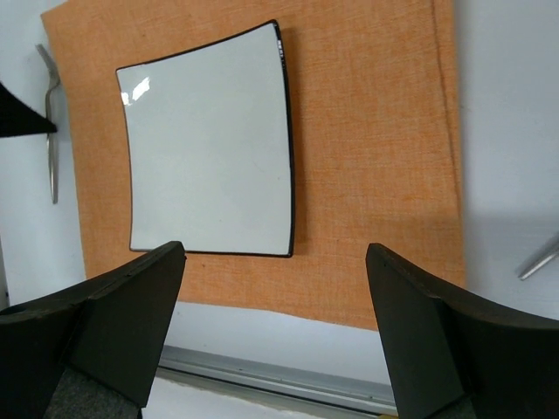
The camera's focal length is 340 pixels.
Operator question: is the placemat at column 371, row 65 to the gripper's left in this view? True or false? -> false
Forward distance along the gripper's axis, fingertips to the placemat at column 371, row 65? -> 19.8 cm
